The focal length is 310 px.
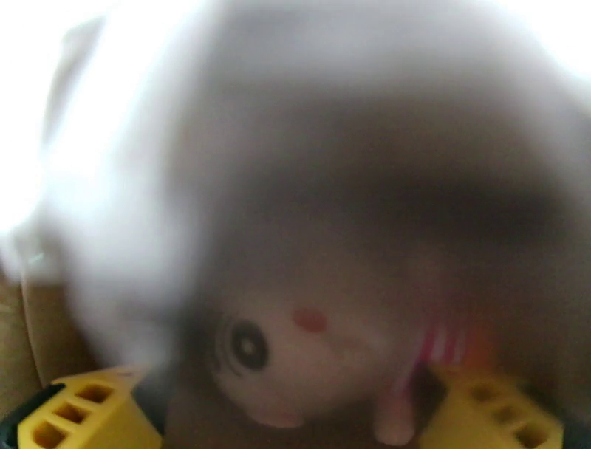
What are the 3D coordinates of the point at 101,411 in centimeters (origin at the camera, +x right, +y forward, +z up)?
(-4.7, 5.3, -4.5)

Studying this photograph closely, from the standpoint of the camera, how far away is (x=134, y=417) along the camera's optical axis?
0.065 m

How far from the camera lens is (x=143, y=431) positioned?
68 millimetres

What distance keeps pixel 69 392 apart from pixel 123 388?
0.056ft

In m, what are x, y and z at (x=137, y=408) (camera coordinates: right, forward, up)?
(-0.044, 0.067, -0.052)

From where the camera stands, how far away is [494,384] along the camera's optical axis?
65 millimetres

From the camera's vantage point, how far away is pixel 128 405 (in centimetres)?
6.3

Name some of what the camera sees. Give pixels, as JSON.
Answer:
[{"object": "blurred plush doll", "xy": [295, 347]}]

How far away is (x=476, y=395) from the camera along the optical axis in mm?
67

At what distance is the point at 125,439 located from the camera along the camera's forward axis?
0.057m

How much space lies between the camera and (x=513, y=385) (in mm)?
59

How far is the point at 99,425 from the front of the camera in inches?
1.90
